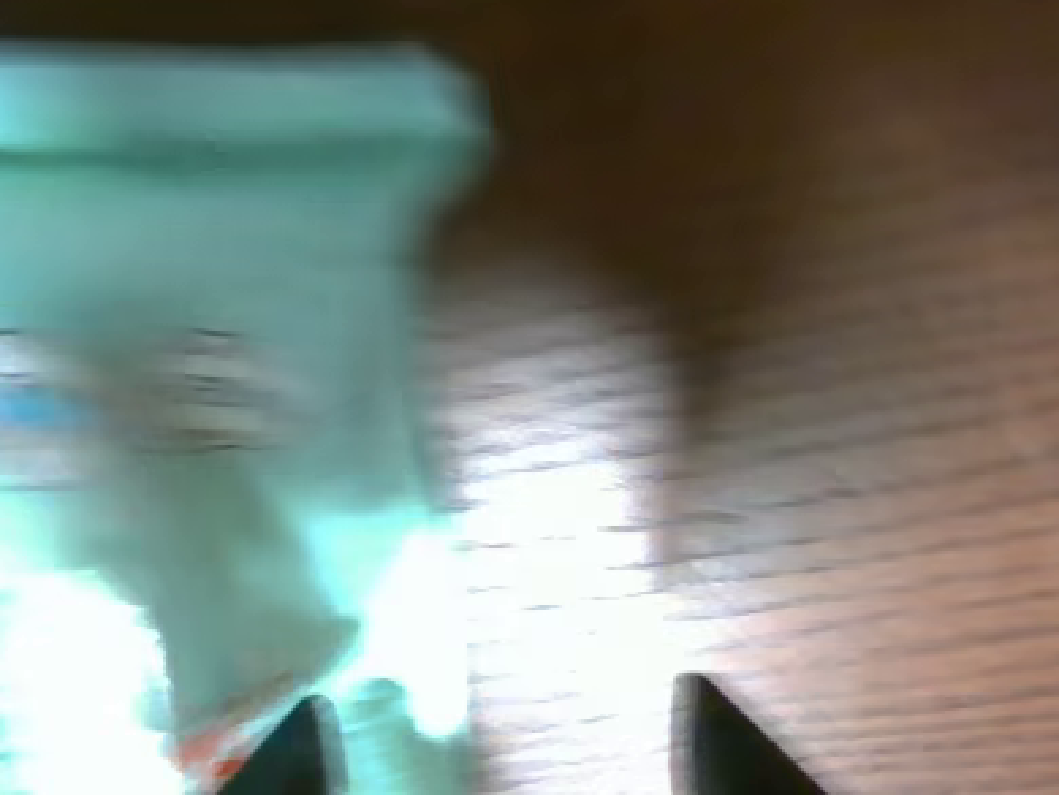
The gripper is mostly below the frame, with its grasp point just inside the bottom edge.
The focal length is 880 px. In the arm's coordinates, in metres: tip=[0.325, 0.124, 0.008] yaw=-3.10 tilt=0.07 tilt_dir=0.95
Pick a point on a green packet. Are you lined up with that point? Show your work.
Green packet: pixel (33, 525)
Where the gripper would land: (487, 636)
Offset right in the picture ≈ -0.055 m
Offset up in the picture ≈ 0.015 m
Picture right, in the arm's axes = (cos(yaw), sin(yaw)) = (cos(-3.10), sin(-3.10)) = (-0.999, -0.042)
Picture up, in the arm's axes = (-sin(yaw), cos(yaw)) = (0.042, -0.999)
Move = offset right × picture right + offset up × picture up = -0.055 × (-0.999, -0.042) + 0.015 × (0.042, -0.999) = (0.056, -0.013) m
Target = tip + move = (0.325, 0.124) + (0.056, -0.013) = (0.381, 0.111) m
Distance to move = √(0.056² + (-0.013)²) = 0.057 m
Lined up (within 0.02 m)? 0.057 ≥ 0.02, so no
